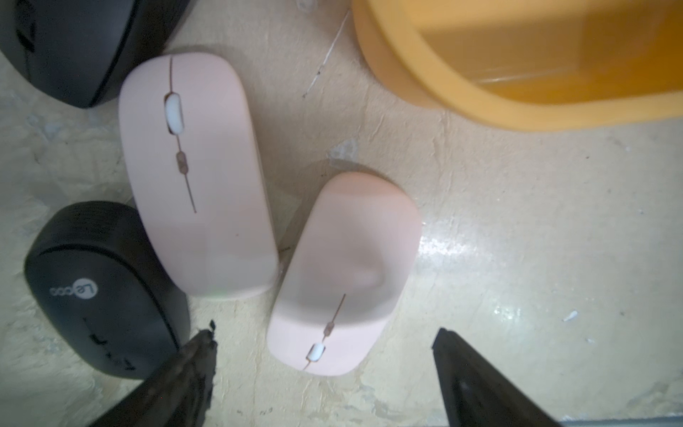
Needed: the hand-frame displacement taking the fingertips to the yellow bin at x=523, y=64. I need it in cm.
It needs 8.7 centimetres to the right, 9.3 centimetres up and 6.1 centimetres forward.
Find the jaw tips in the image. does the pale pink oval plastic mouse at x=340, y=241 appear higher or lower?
In the image, the pale pink oval plastic mouse at x=340, y=241 appears higher than the jaw tips.
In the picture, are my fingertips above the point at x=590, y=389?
Yes.
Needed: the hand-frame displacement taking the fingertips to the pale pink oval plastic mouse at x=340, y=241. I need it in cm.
It needs 0.4 centimetres to the right, 2.1 centimetres up and 3.6 centimetres forward.
